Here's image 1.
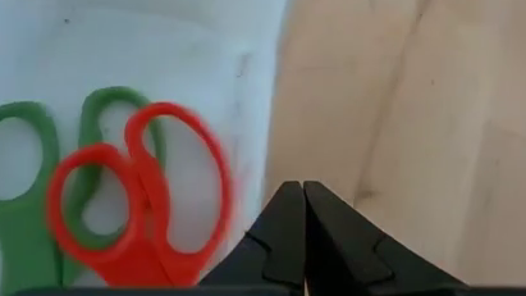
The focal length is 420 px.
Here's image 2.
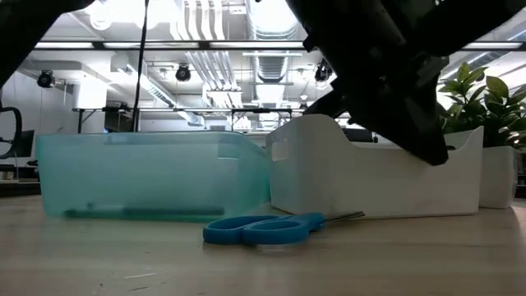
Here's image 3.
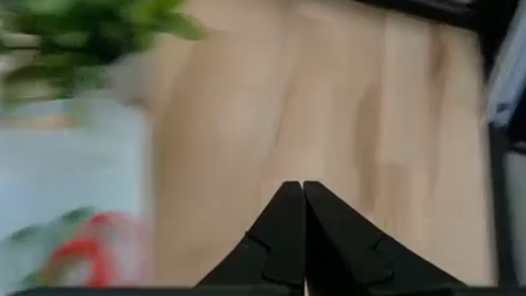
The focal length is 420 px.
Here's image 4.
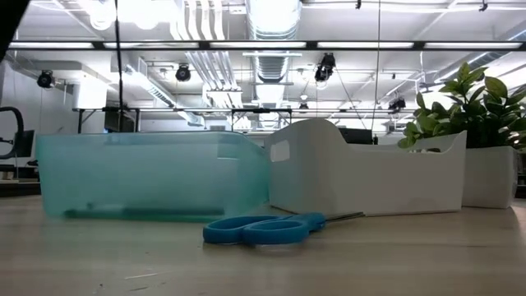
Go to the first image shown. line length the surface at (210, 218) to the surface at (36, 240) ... 5.7 centimeters
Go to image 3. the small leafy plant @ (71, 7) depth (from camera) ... 20.5 centimeters
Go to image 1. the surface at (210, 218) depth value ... 14.8 centimeters
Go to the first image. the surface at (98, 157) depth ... 14.0 centimeters
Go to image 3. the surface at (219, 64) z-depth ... 36.0 centimeters
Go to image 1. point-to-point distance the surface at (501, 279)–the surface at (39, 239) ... 17.1 centimeters
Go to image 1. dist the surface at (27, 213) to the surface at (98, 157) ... 2.9 centimeters
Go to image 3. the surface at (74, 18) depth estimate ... 21.0 centimeters
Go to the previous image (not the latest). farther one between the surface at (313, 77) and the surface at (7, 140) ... the surface at (313, 77)
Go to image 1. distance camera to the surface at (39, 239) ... 13.6 centimeters
